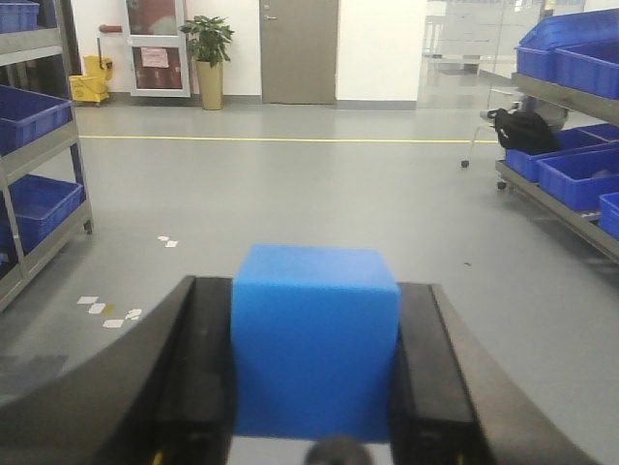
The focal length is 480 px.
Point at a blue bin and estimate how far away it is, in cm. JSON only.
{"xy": [587, 181], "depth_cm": 210.5}
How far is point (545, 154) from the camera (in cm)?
243.0
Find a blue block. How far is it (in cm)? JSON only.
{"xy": [316, 309], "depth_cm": 9.3}
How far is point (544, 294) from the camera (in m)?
1.904
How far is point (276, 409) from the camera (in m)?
0.100
